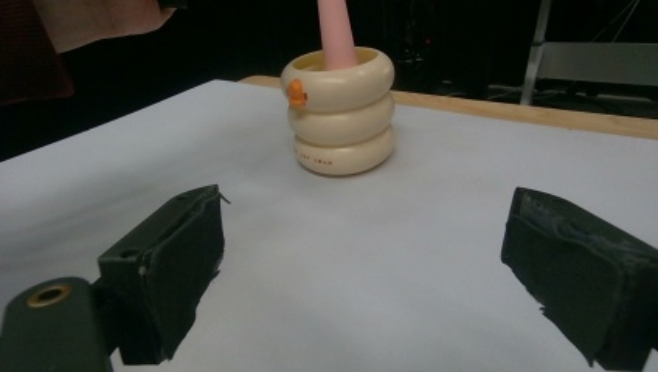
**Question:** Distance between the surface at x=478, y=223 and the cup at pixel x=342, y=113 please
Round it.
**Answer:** Just about 14 cm.

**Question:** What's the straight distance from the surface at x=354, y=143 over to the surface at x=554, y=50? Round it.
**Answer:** It's about 150 cm.

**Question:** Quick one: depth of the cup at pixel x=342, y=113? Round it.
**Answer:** The depth is 28 cm.

